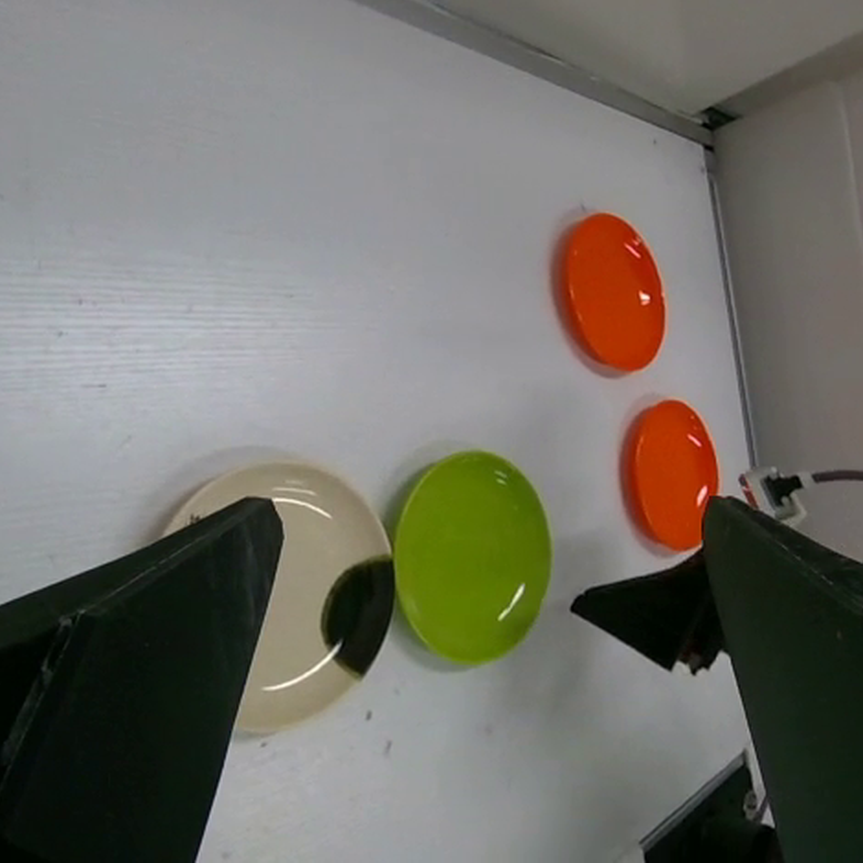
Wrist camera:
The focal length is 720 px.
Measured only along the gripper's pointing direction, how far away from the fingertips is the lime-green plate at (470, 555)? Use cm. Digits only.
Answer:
17.9
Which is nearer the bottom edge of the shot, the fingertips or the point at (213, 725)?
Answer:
the point at (213, 725)
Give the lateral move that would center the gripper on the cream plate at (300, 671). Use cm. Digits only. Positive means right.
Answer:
-12.0
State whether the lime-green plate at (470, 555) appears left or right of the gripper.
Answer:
left
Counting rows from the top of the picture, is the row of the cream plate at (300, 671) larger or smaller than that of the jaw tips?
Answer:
larger
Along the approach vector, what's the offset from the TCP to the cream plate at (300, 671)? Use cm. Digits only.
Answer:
7.5
